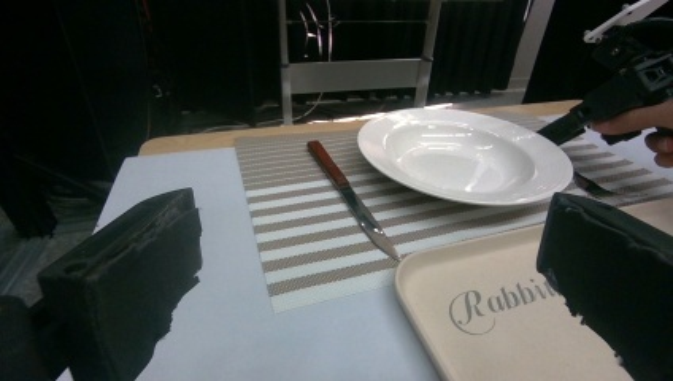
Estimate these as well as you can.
1. Hey, which is nearer the camera, the spot at (192, 26) or the spot at (511, 73)? Tell me briefly.
Closer: the spot at (192, 26)
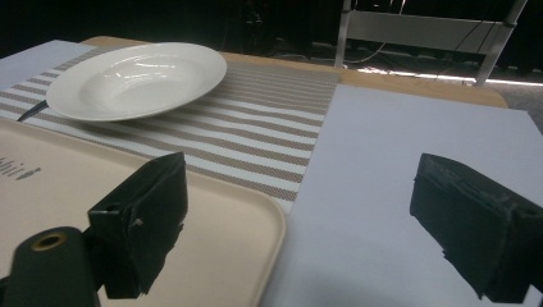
2. Hey, which is nearer the camera, the spot at (296, 193) or the spot at (281, 250)? Tell me briefly.
Closer: the spot at (281, 250)
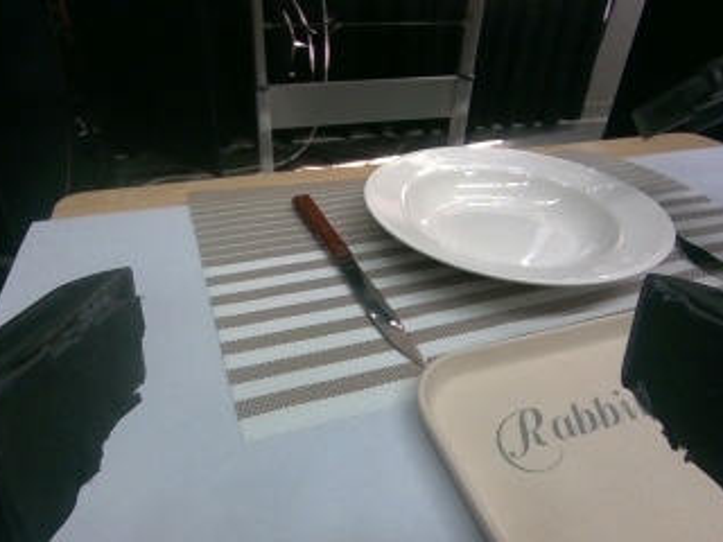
3. Hey, which is nearer the camera, the spot at (543, 32) or the spot at (373, 59)? Tell me briefly.
Closer: the spot at (373, 59)
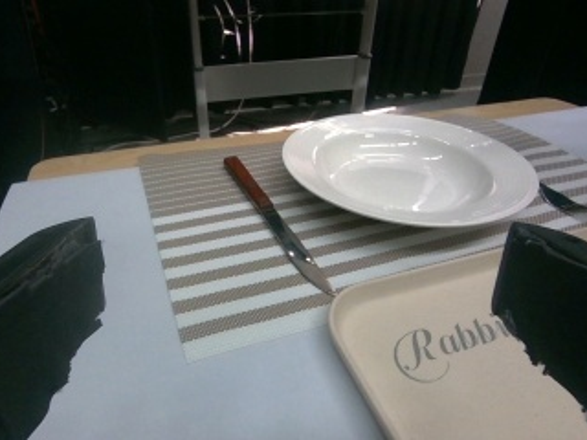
4. Hey, which is nearer the camera, the spot at (244, 76) or the spot at (299, 112)? Tell me briefly.
Closer: the spot at (244, 76)
